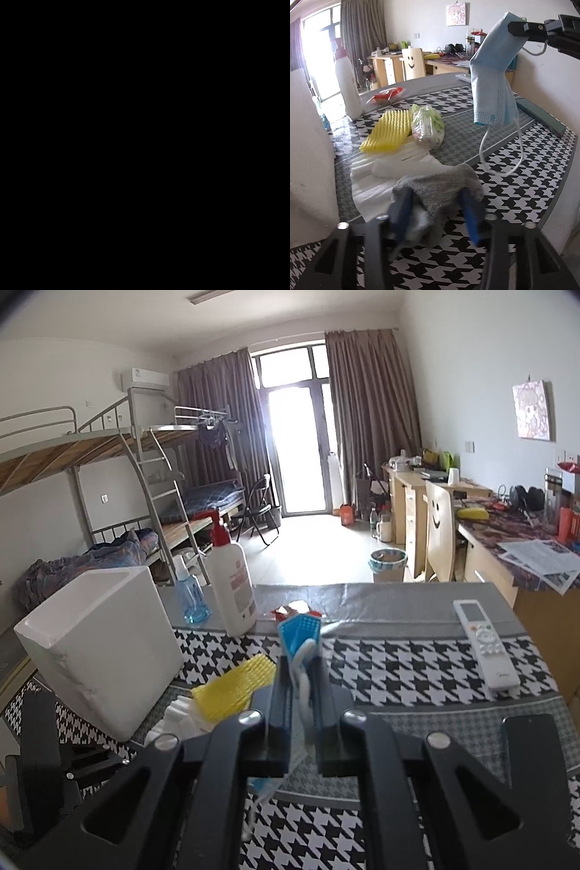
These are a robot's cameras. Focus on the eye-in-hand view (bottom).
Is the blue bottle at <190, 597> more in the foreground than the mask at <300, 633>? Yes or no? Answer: no
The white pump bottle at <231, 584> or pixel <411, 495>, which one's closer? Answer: the white pump bottle at <231, 584>
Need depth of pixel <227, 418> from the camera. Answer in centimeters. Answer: 322.3 cm
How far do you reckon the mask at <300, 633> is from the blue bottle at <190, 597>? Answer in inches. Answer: 15.6 in
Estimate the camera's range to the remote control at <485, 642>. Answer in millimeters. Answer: 289 mm
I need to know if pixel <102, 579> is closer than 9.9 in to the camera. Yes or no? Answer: no
